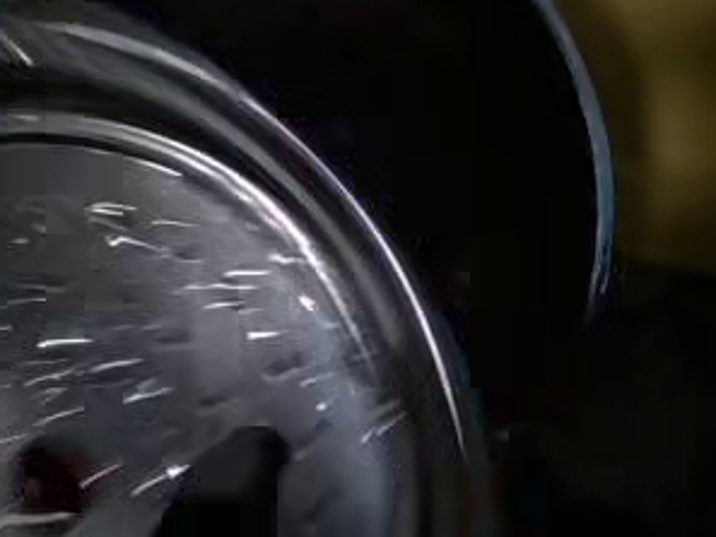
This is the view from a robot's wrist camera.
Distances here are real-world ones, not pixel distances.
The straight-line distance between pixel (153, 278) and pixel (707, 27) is 0.246 metres.
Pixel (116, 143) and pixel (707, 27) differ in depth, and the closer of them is pixel (116, 143).
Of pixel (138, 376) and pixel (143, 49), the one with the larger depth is pixel (138, 376).
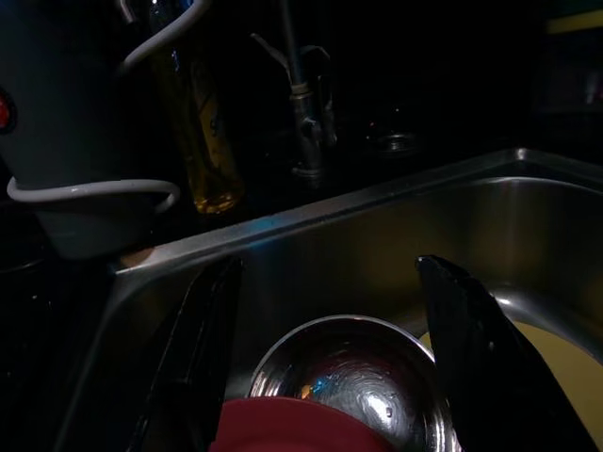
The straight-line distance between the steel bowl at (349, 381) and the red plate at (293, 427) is 0.103 metres.
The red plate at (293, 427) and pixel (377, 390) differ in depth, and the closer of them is the red plate at (293, 427).
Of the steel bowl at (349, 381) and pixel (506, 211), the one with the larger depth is pixel (506, 211).
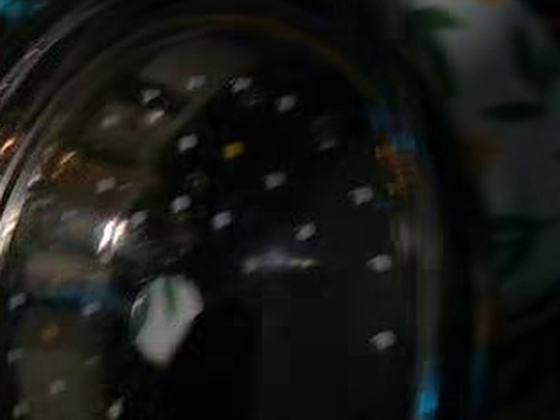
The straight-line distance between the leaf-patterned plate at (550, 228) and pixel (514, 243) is 0.007 metres.
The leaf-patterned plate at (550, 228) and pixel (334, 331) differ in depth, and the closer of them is the leaf-patterned plate at (550, 228).
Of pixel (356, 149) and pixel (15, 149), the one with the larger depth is pixel (15, 149).
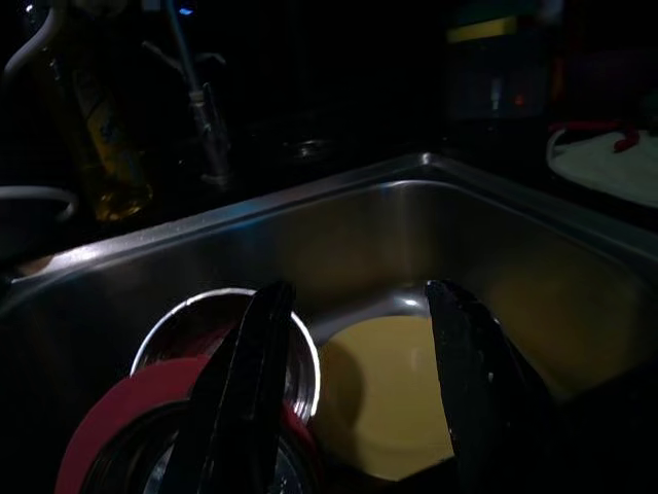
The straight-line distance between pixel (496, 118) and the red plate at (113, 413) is 0.541 metres.
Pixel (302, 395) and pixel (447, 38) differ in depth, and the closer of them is pixel (302, 395).
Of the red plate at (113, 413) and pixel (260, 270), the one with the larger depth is pixel (260, 270).
